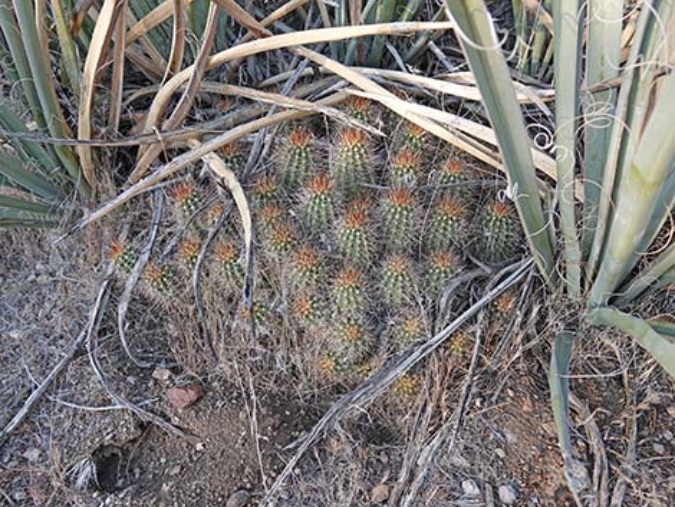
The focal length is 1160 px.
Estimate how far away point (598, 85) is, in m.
1.467
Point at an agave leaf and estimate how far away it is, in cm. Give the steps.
Pixel: (563, 410)
Edges: (557, 333), (575, 493)
Size in pixels = sqrt((575 - 557)^2 + (493 - 333)^2) = 161 px
Actual size: about 20.6 cm
Distance = focal length * actual size / size in pixels = 1160 * 20.6 / 161 = 148.4 cm
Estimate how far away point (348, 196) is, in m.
1.698
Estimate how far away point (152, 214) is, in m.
1.748
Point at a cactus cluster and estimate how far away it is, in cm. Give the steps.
Pixel: (345, 239)
Edges: (112, 259), (517, 224)
Size in pixels = sqrt((517 - 112)^2 + (259 - 224)^2) = 407 px
Actual size: about 58.0 cm
Distance = focal length * actual size / size in pixels = 1160 * 58.0 / 407 = 165.3 cm
